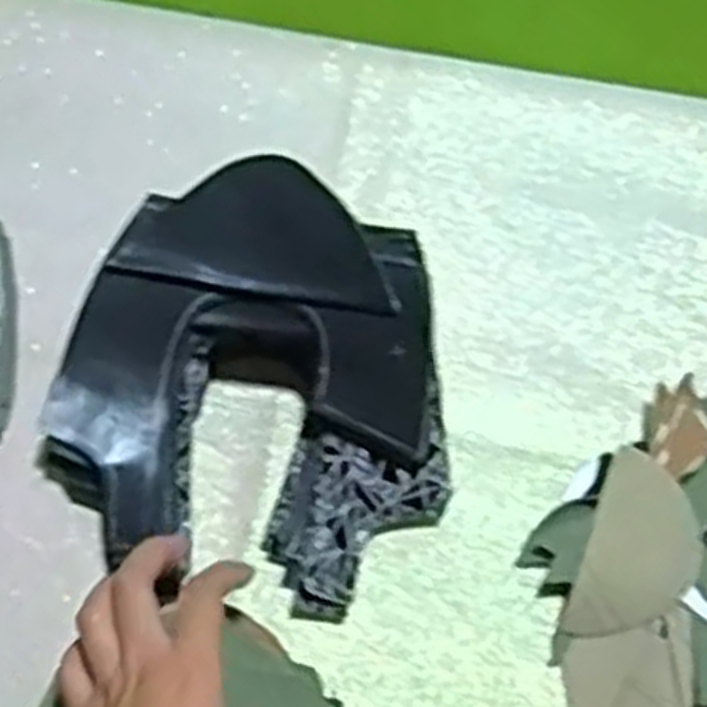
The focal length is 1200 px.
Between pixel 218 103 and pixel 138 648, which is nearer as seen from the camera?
pixel 138 648

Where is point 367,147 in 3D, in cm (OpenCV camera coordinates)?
(0.8, -12.8, 75.9)

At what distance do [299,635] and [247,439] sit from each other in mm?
113

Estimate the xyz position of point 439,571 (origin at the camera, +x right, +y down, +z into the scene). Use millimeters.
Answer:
(43, 111, 609)

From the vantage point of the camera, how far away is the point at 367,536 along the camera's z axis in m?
0.602

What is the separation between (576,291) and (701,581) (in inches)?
7.55

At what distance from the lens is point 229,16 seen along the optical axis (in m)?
0.798

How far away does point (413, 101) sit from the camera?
774 mm

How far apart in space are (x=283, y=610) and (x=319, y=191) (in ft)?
0.681

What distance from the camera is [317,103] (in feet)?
2.531

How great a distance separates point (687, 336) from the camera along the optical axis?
2.283ft

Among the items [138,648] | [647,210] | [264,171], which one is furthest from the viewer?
[647,210]

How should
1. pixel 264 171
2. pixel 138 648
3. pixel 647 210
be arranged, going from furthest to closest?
pixel 647 210, pixel 264 171, pixel 138 648

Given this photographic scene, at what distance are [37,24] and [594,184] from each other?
373mm

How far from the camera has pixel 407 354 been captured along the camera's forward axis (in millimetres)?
594

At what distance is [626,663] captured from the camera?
583 millimetres

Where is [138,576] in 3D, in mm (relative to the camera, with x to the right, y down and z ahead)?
(-90, 94, 495)

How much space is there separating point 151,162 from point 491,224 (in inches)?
8.53

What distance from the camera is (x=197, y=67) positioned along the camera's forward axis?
0.782 meters

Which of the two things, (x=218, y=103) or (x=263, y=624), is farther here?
(x=218, y=103)

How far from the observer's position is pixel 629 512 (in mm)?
609

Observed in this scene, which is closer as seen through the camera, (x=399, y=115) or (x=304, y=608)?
(x=304, y=608)

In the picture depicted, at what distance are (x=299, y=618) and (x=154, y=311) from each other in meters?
0.169
